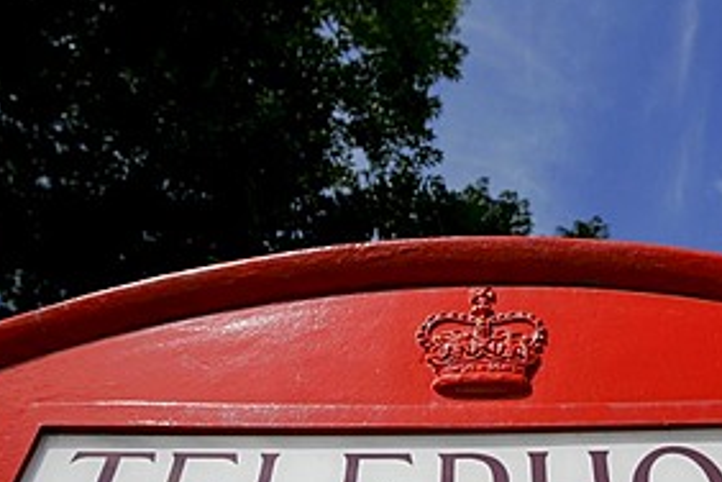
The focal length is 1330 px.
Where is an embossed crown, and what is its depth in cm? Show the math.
Position in the image: (482, 349)
Opposite edges: (418, 342), (541, 352)
Span in pixels = √((541 - 418)² + (352 - 342)²) = 123 px
Real span ≈ 9.0 cm
Distance = focal length · real span / span in pixels = 1330 · 9.0 / 123 = 97.3 cm
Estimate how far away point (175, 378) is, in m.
0.95
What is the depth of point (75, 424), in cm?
91.9
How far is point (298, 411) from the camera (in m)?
0.91
